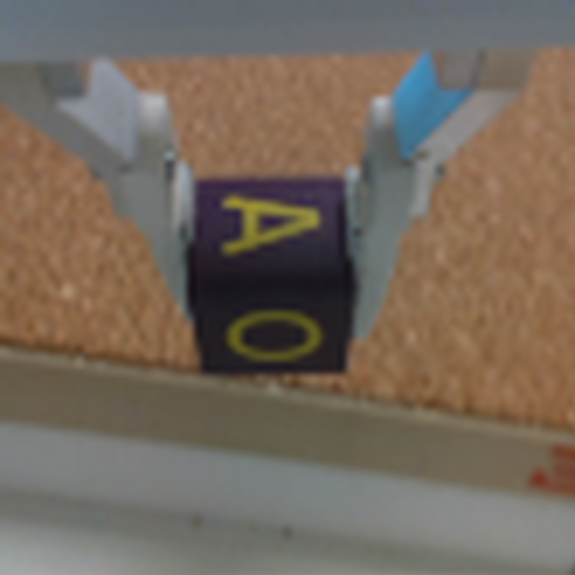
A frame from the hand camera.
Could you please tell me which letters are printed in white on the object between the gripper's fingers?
The letters are A and O, but they are yellow rather than white.
Estimate the real-world distance between the surface at column 58, row 155 and the purple block near column 273, row 273. (in mm)
about 149 mm
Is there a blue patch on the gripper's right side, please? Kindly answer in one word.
Yes
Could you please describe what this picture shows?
A two-fingered gripper is holding a dark purple block marked with a yellow A and O above a brown, cork-like surface with a pale edge.
Say which is nearer to the lens: the surface at column 107, row 523 or the purple block near column 273, row 273.
the purple block near column 273, row 273
